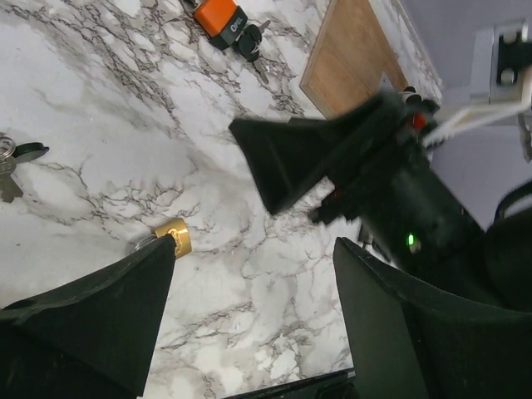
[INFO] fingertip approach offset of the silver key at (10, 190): 6.9 centimetres.
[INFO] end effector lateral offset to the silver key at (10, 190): 17.2 centimetres to the left.
